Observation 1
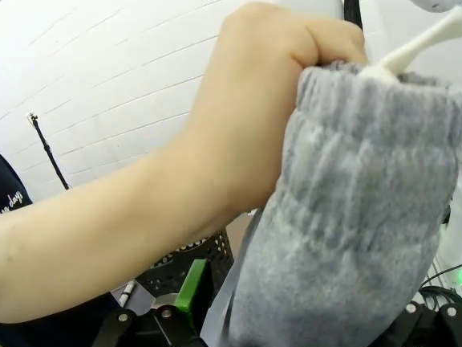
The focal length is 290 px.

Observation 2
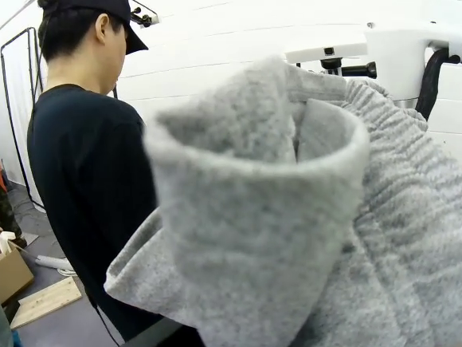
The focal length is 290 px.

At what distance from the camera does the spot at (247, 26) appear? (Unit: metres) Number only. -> 1.7
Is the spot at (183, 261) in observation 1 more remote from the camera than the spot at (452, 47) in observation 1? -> No
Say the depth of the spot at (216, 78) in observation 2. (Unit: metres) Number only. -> 1.8
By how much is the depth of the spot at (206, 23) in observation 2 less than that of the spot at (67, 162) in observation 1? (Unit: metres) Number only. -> 0.5
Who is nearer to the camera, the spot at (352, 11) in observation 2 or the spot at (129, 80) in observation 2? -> spot at (352, 11) in observation 2
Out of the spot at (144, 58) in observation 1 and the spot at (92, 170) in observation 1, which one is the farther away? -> spot at (92, 170) in observation 1
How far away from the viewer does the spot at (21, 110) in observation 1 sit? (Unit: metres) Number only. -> 2.1
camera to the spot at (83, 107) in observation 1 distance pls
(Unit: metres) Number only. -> 1.9
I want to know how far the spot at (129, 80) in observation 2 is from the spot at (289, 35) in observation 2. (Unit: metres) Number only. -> 1.3
